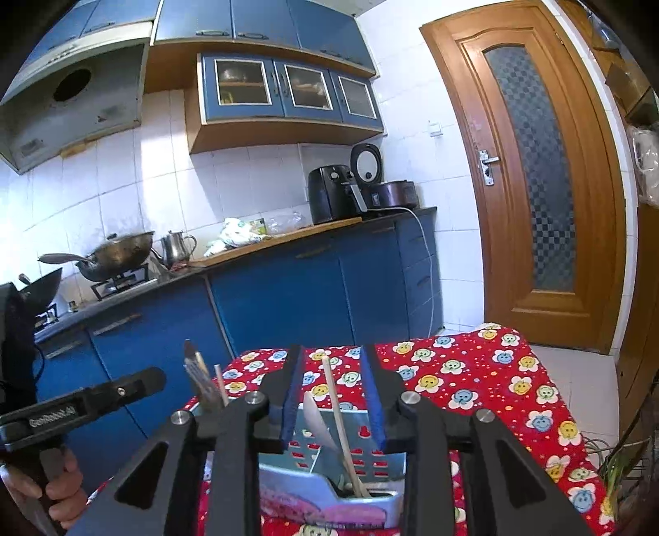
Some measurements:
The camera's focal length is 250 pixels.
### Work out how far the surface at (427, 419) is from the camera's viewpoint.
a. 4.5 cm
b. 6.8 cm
b

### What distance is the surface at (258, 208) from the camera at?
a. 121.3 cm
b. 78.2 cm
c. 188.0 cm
a

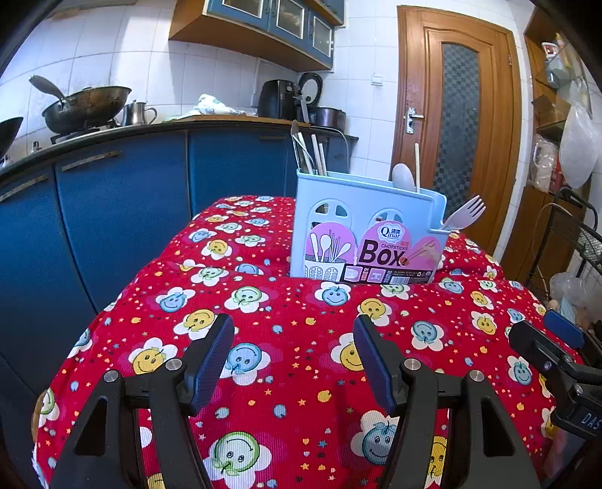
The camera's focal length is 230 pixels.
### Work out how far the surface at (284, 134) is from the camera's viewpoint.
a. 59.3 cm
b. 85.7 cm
b

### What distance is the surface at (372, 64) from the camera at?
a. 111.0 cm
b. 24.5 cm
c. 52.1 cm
a

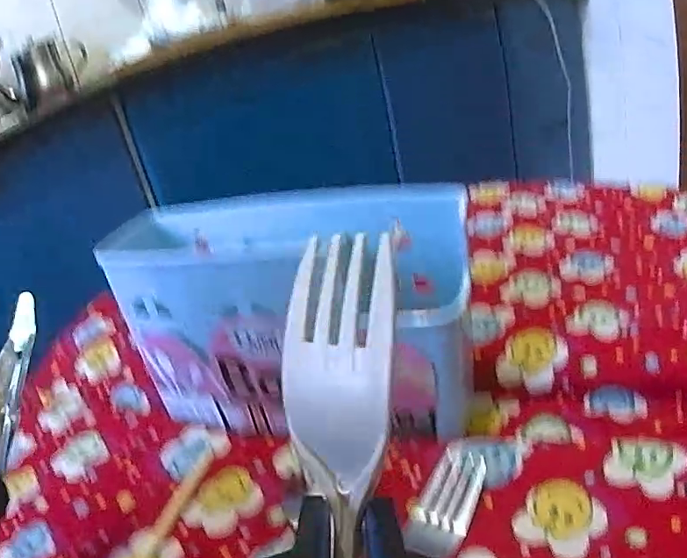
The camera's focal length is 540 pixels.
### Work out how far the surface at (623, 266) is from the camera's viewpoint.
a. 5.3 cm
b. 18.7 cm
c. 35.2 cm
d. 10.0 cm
c

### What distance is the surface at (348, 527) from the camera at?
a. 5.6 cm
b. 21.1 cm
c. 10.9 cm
c

